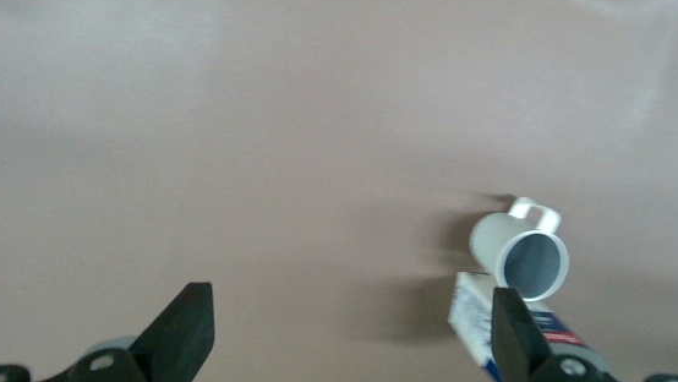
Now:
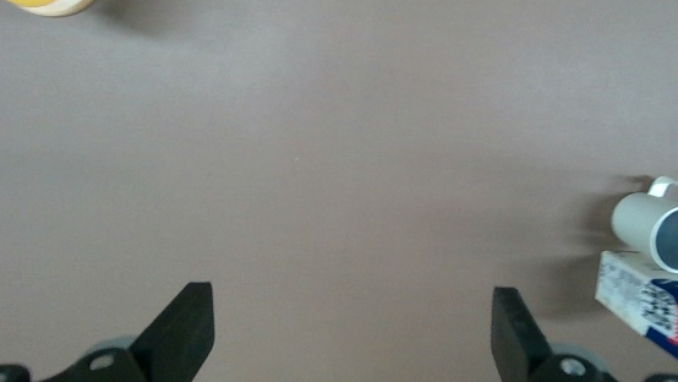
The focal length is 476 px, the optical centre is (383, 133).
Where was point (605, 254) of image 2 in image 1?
[461, 275]
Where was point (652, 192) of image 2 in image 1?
[513, 213]
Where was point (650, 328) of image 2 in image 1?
[489, 360]
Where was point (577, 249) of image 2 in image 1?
[431, 269]
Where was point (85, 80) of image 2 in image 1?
out of view
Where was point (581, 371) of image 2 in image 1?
on the gripper
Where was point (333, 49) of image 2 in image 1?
[169, 29]
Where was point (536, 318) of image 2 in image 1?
[384, 342]
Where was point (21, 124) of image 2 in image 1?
out of view
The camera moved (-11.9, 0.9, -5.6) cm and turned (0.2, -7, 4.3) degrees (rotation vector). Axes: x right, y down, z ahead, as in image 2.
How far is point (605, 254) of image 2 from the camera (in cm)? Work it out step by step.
Match in image 1: (461, 275)
Lens distortion: small
Corrected for the turn = (461, 275) rotated by (-0.2, 7, -4.3) degrees = (533, 272)
Shift in x = 533 − 605 = -72 px
Pixels from centre = 533 − 383 = 150 px
Depth = (focal length × move right − pixels from centre × move ahead) / shift = (476 × (-11.9) − 150 × (-5.6)) / (-72) = (-5664.4 − (-840)) / (-72) = -4824.4 / (-72) = 67.0 cm
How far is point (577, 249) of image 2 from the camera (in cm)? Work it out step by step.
Match in image 1: (431, 269)
Lens distortion: small
Corrected for the turn = (431, 269) rotated by (-0.2, 7, -4.3) degrees = (501, 267)
Shift in x = 501 − 577 = -76 px
Pixels from centre = 501 − 383 = 118 px
Depth = (focal length × move right − pixels from centre × move ahead) / shift = (476 × (-11.9) − 118 × (-5.6)) / (-76) = (-5664.4 − (-660.8)) / (-76) = -5003.6 / (-76) = 65.8 cm
